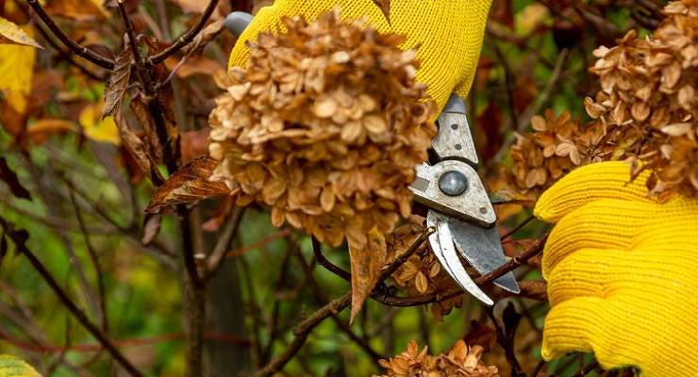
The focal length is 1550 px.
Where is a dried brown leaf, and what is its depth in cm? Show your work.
Pixel: (366, 268)
Endpoints: (352, 320), (376, 229)
Size in pixels = √((376 − 352)² + (320 − 229)²) = 94 px
Real size ≈ 4.8 cm
Distance from the camera = focal length × real size ÷ size in pixels = 1550 × 4.8 ÷ 94 = 79.1 cm
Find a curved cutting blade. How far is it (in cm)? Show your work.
Pixel: (451, 256)
Endpoints: (427, 214), (490, 305)
Size in pixels = √((490 − 427)² + (305 − 214)²) = 111 px
Real size ≈ 5.9 cm
Distance from the camera = focal length × real size ÷ size in pixels = 1550 × 5.9 ÷ 111 = 82.4 cm
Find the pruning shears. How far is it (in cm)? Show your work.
Pixel: (449, 198)
Endpoints: (237, 11), (517, 291)
Size in pixels = √((517 − 237)² + (291 − 11)²) = 396 px
Real size ≈ 21.6 cm
Distance from the camera = focal length × real size ÷ size in pixels = 1550 × 21.6 ÷ 396 = 84.5 cm
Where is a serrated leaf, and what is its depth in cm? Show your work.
Pixel: (189, 186)
Endpoints: (145, 208), (217, 165)
Size in pixels = √((217 − 145)² + (208 − 165)²) = 84 px
Real size ≈ 4.6 cm
Distance from the camera = focal length × real size ÷ size in pixels = 1550 × 4.6 ÷ 84 = 84.9 cm
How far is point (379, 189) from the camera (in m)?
0.719
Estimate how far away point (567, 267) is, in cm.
77.1
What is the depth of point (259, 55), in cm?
73.4
